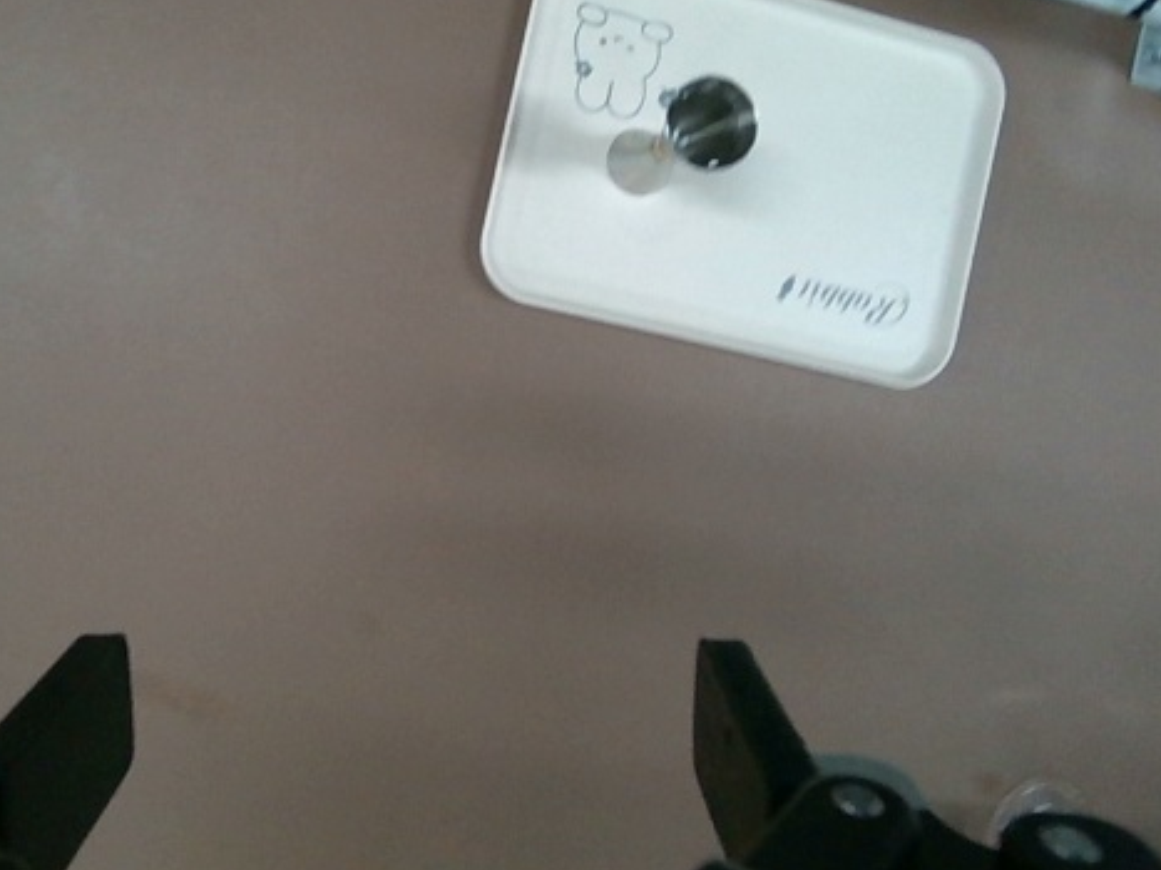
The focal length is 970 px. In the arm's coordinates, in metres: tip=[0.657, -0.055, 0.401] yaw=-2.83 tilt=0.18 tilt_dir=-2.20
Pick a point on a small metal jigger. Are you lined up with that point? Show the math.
Small metal jigger: pixel (709, 125)
Where the gripper would land: (359, 451)
Error right in the image ≈ 0.170 m
Error up in the image ≈ 0.165 m
Image right, in the arm's axes = (cos(yaw), sin(yaw)) = (cos(-2.83), sin(-2.83)) = (-0.952, -0.307)
Image up, in the arm's axes = (-sin(yaw), cos(yaw)) = (0.307, -0.952)
Move = error right × image right + error up × image up = 0.170 × (-0.952, -0.307) + 0.165 × (0.307, -0.952) = (-0.111, -0.209) m
New position = tip + move = (0.657, -0.055) + (-0.111, -0.209) = (0.546, -0.264) m
Length of the move = √((-0.111)² + (-0.209)²) = 0.237 m
Lined up (within 0.02 m)? 0.237 ≥ 0.02, so no
